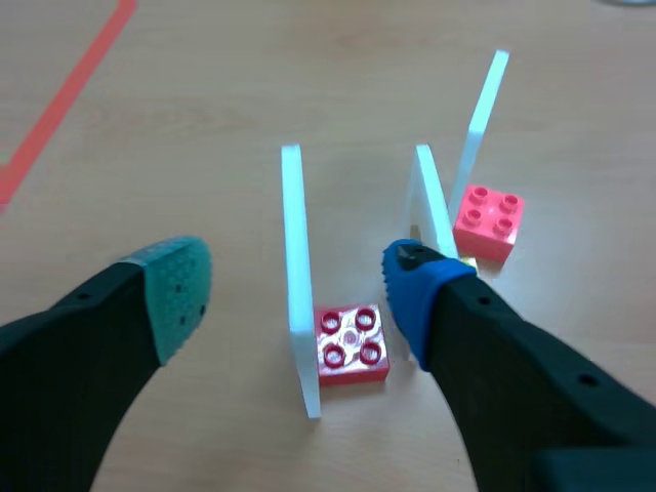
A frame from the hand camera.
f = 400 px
Which has the larger depth value, the pink-red brick at 489,219 or the surface at 499,149?
Answer: The surface at 499,149
Out of the surface at 297,242 and the surface at 163,134, which one is the farther away?
Answer: The surface at 163,134
Is the surface at 180,385 nearer than 110 mm to the camera or not? (yes/no)
Answer: No
